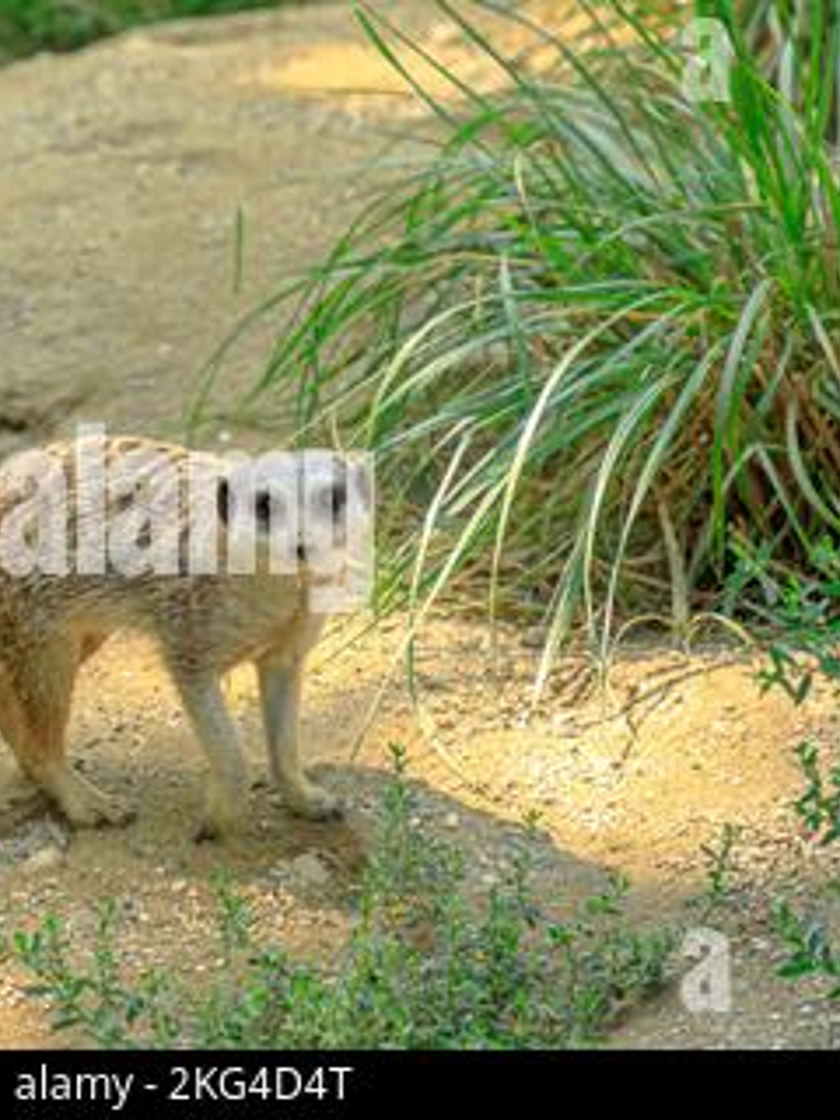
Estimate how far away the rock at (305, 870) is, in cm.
340.6
